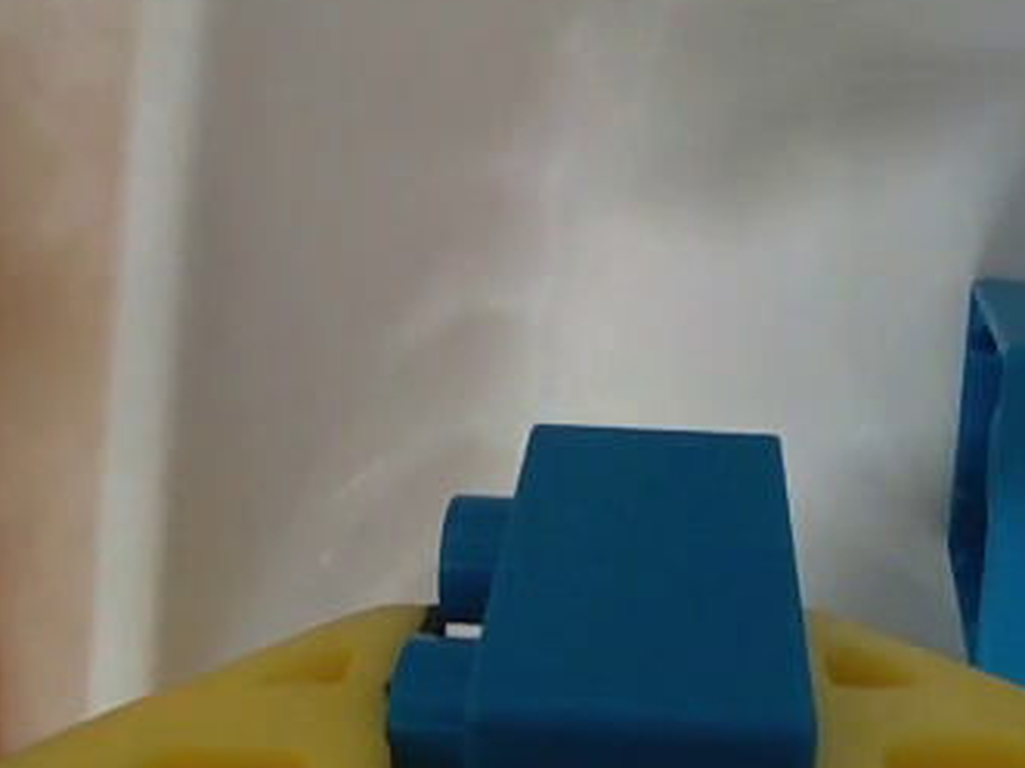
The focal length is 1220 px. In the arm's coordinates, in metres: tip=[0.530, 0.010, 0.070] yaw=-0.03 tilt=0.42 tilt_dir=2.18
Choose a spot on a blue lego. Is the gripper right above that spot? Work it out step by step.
Blue lego: pixel (636, 685)
Where the gripper would land: (597, 674)
Error right in the picture ≈ 0.009 m
Error up in the picture ≈ 0.013 m
Picture right, in the arm's axes = (cos(yaw), sin(yaw)) = (cos(-0.03), sin(-0.03)) = (1.000, -0.030)
Picture up, in the arm's axes = (-sin(yaw), cos(yaw)) = (0.030, 1.000)
Move = error right * picture right + error up * picture up = 0.009 * (1.000, -0.030) + 0.013 * (0.030, 1.000) = (0.009, 0.013) m
New position = tip + move = (0.530, 0.010) + (0.009, 0.013) = (0.539, 0.023) m
Distance to move = sqrt(0.009^2 + 0.013^2) = 0.016 m
Lined up (within 0.02 m)? 0.016 < 0.02, so yes
